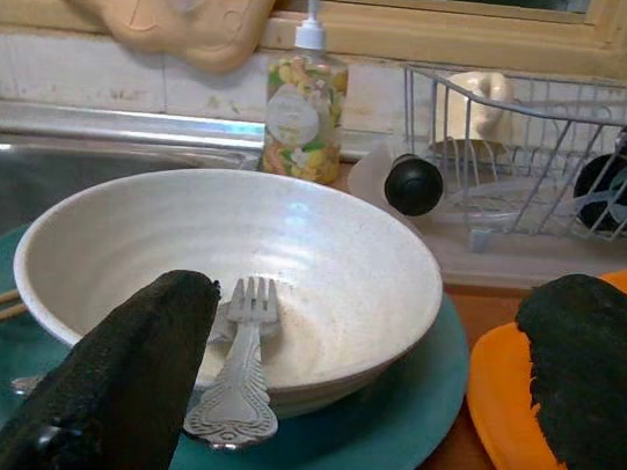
**From this vantage point, how far off is the metal fork seen at column 239, row 373?
A. 12 cm
B. 20 cm**
A.

**Could you estimate how far the spot at column 274, row 391 is from the camera?
A. 19 cm
B. 13 cm**
B.

**How much farther off is the spot at column 39, row 35 than the spot at column 373, row 272?
A. 4 cm
B. 8 cm
C. 17 cm
D. 36 cm**
D.

**Need depth of the spot at column 618, row 31 from the camera.
A. 84 cm
B. 56 cm**
B.

**Tell me how far into the scene the spot at column 451, row 311 sits, measured from the camera.
A. 24 cm
B. 11 cm**
A.

**How far is the spot at column 345, row 346 from me, looking through this camera?
A. 39 cm
B. 22 cm**
B.

**Say the depth of the spot at column 327, row 73.
A. 45 cm
B. 25 cm**
A.

